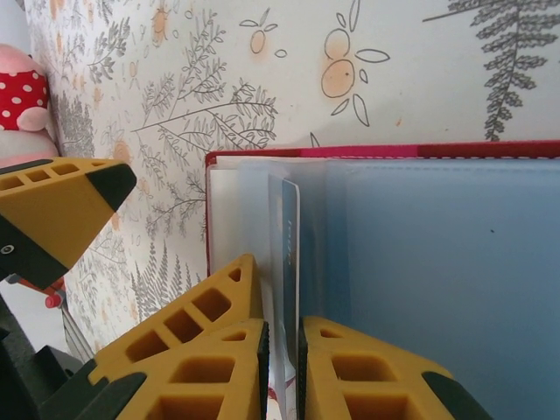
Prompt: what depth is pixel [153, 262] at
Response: 24.5 centimeters

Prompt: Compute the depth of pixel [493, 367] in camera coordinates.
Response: 8.0 centimeters

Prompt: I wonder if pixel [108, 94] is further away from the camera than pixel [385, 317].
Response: yes

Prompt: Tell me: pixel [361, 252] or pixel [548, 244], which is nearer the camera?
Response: pixel [548, 244]

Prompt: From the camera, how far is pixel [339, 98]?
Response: 10.6 centimeters

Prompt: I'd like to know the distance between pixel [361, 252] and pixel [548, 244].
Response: 4.5 centimeters

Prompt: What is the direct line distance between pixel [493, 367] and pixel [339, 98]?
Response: 8.2 centimeters

